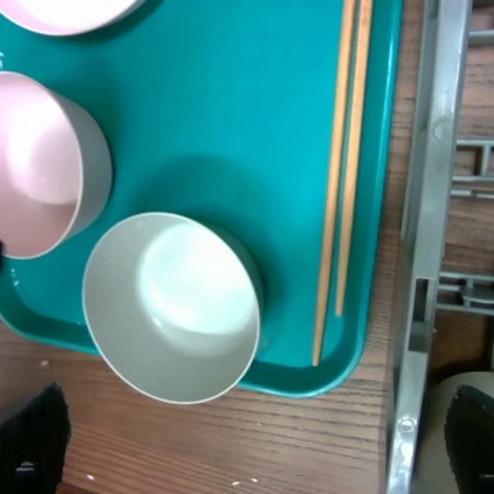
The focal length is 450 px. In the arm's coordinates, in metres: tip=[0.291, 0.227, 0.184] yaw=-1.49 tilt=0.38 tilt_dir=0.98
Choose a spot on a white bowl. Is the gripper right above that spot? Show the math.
White bowl: at (65, 22)
Where the gripper would land: (349, 247)
Error right in the picture ≈ -0.196 m
Error up in the picture ≈ 0.141 m
Picture right, in the arm's axes = (cos(yaw), sin(yaw)) = (cos(-1.49), sin(-1.49)) = (0.081, -0.997)
Picture up, in the arm's axes = (-sin(yaw), cos(yaw)) = (0.997, 0.081)
Move = error right × picture right + error up × picture up = -0.196 × (0.081, -0.997) + 0.141 × (0.997, 0.081) = (0.125, 0.207) m
New position = tip + move = (0.291, 0.227) + (0.125, 0.207) = (0.416, 0.434) m
Distance to move = √(0.125² + 0.207²) = 0.242 m
Lined up (within 0.02 m)? 0.242 ≥ 0.02, so no
